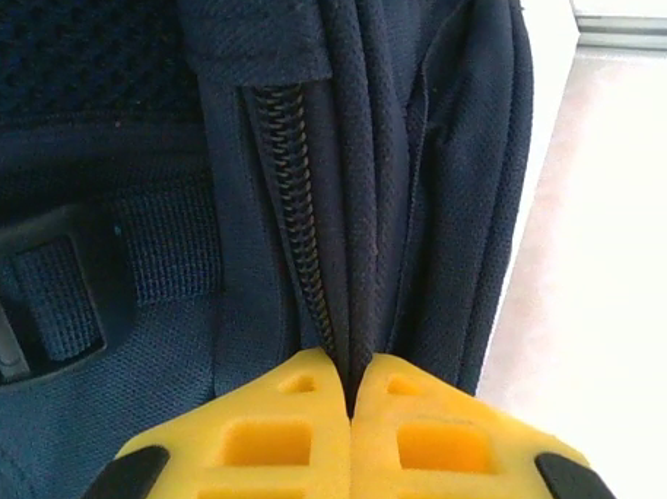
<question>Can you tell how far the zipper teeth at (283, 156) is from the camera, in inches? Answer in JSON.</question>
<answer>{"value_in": 3.3}</answer>
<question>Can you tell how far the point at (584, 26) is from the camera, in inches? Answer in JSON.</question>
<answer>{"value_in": 25.8}</answer>
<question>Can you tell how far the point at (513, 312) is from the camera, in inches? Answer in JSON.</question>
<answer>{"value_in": 27.2}</answer>
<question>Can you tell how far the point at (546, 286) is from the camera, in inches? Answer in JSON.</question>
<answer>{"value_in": 26.4}</answer>
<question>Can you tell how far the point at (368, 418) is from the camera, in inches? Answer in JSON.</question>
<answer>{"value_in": 2.8}</answer>
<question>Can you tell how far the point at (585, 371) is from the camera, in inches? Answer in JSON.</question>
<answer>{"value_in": 25.2}</answer>
